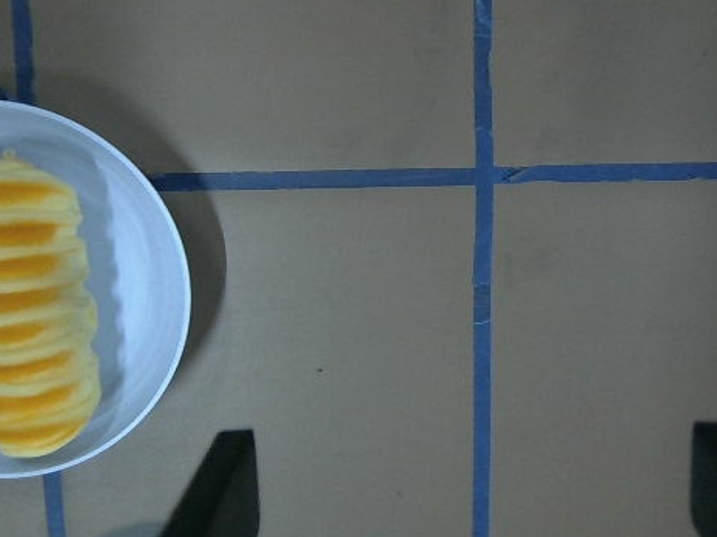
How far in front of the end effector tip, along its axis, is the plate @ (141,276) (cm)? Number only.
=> 23.2
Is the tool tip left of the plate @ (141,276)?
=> no
